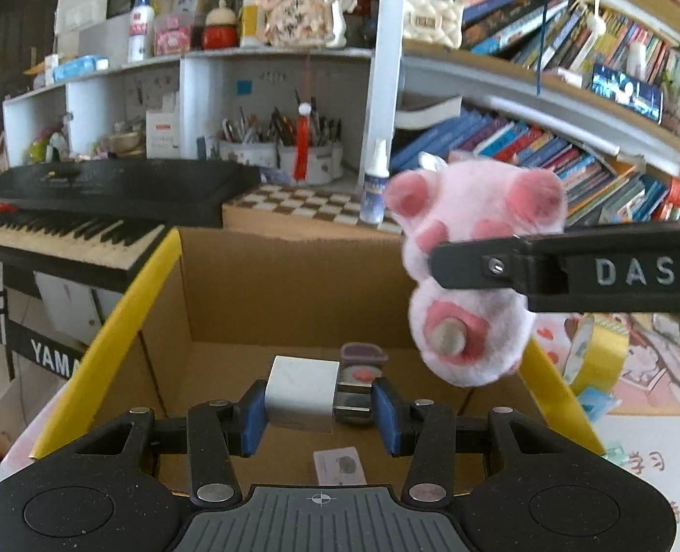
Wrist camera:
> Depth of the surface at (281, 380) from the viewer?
131 mm.
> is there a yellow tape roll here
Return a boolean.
True
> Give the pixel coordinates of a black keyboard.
(73, 207)
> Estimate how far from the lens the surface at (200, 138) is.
740 mm.
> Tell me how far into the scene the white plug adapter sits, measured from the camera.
127 mm.
